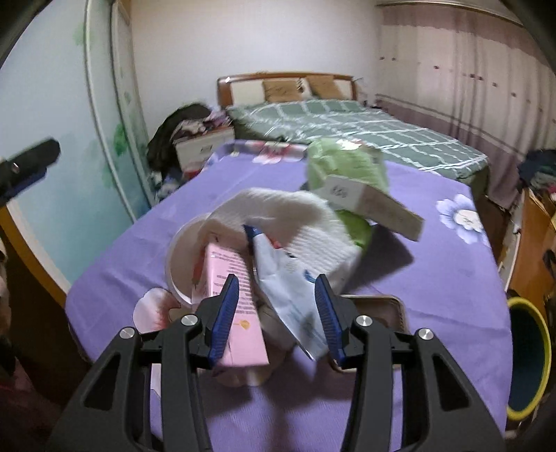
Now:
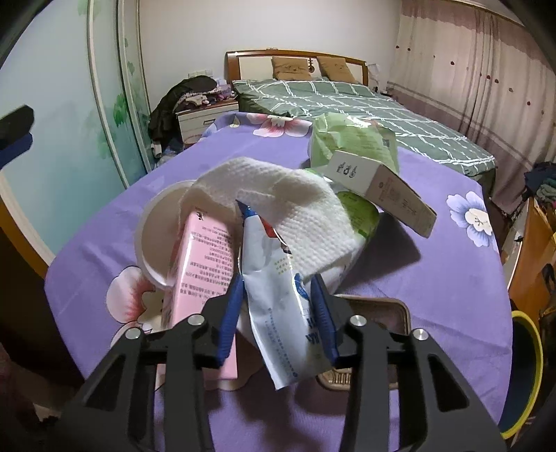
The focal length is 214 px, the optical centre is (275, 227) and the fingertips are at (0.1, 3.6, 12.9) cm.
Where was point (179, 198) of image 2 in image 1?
[198, 228]
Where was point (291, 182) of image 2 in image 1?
[291, 204]
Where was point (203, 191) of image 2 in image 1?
[218, 221]
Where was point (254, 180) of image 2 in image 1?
[259, 207]
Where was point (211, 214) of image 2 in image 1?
[225, 237]
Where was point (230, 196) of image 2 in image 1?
[241, 223]
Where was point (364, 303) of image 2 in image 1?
[366, 301]
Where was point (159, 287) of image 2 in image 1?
[185, 304]
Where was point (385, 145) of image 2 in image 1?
[374, 163]
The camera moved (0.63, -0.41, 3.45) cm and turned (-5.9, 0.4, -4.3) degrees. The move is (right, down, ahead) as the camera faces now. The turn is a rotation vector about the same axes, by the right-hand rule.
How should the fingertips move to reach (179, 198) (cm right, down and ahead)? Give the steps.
Match in image 1: (198, 228)
Lens distortion: too large to triangulate
Depth ~ 14.1 cm
Right of the camera ~ -6.9 cm
Down from the camera ~ -2.1 cm
Offset = (right, down, depth) - fingertips = (-6.9, -2.1, 14.1) - (0.1, 3.6, 12.9) = (-7.0, -5.7, 1.2) cm
Is that point where the fingertips would close? no
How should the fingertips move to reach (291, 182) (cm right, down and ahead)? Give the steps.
Match in image 1: (291, 204)
Lens distortion: small
Without the rotation = (291, 204) rotated by (5.9, -0.4, 4.3) degrees = (292, 183)
Parallax in x = 292 - 291 = 1 px, too small to triangulate
Depth ~ 16.0 cm
Right of the camera = (x - centre x) * depth / focal length = (291 - 275) * 16.0 / 214 = 1.2 cm
Down from the camera = (y - centre y) * depth / focal length = (182 - 227) * 16.0 / 214 = -3.4 cm
Offset = (right, down, depth) - fingertips = (1.2, -3.4, 16.0) - (0.1, 3.6, 12.9) = (1.1, -7.0, 3.1) cm
Is that point where the fingertips would close? no
